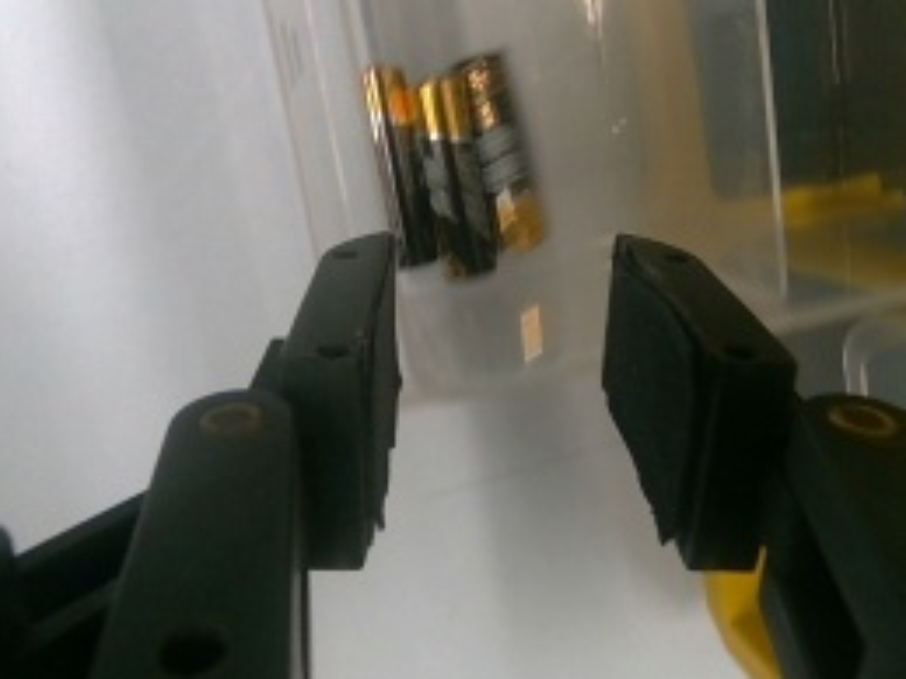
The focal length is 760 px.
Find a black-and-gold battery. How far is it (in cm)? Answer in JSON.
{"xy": [453, 166], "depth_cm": 20.0}
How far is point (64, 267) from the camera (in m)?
0.21
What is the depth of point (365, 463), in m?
0.08
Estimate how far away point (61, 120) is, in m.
0.20
